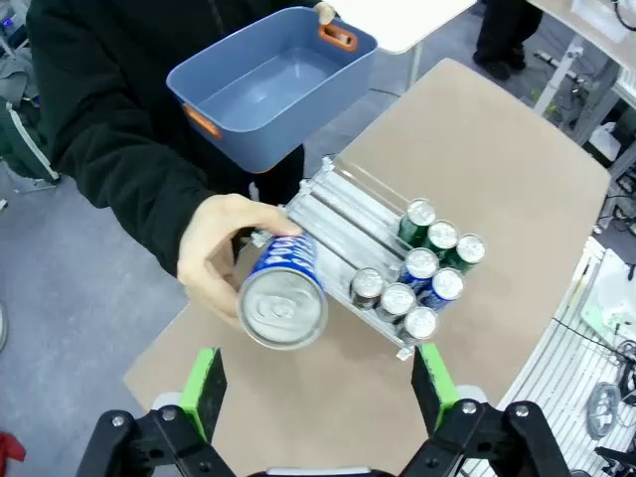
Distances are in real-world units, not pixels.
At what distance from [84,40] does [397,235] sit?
63.7 centimetres

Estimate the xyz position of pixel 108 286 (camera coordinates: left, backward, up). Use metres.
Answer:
(1.101, -1.645, -0.241)

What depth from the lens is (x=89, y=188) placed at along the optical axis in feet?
1.17

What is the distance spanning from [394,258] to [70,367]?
177.8 centimetres

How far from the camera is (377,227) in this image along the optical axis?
723 mm

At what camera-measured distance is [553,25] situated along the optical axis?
2315 mm

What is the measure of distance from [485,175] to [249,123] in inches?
21.63

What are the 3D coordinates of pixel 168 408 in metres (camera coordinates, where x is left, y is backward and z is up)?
(0.045, -0.093, -0.050)

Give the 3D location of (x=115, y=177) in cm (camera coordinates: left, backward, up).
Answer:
(21.7, -33.7, 6.8)

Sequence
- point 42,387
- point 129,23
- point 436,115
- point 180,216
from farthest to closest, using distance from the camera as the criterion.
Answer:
point 42,387 → point 436,115 → point 129,23 → point 180,216

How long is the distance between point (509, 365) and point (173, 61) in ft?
2.72

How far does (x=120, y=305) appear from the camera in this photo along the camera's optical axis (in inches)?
63.28

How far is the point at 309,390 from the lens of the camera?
0.62 meters

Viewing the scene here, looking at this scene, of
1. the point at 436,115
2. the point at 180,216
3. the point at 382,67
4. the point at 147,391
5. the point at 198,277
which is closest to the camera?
the point at 198,277

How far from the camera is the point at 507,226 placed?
2.345ft

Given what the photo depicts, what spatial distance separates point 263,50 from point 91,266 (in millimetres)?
1694

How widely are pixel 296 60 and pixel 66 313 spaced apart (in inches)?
72.29

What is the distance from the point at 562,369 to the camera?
0.71 m

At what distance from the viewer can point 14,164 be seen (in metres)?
1.50

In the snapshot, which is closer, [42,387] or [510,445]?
[510,445]

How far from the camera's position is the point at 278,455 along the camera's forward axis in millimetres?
579

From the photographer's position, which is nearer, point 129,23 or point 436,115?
point 129,23
